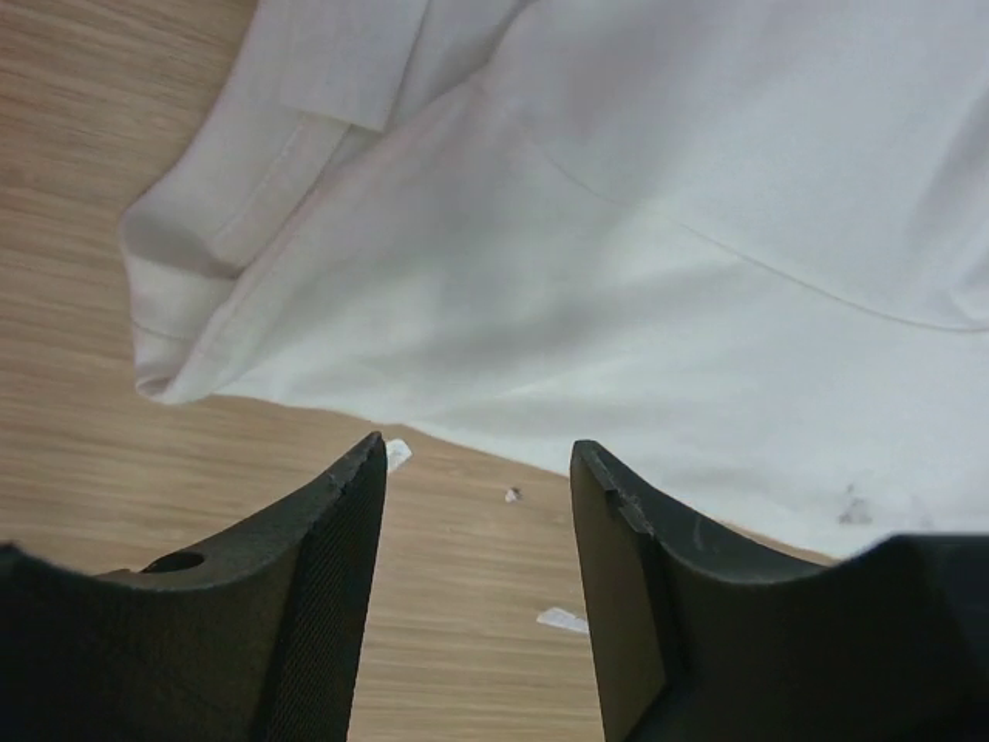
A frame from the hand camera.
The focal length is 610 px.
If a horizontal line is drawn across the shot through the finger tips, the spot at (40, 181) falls above it.
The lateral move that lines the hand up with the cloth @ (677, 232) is 5.5 cm to the right.
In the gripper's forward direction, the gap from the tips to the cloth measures 5.9 cm.
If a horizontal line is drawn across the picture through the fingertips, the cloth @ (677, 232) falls above it.
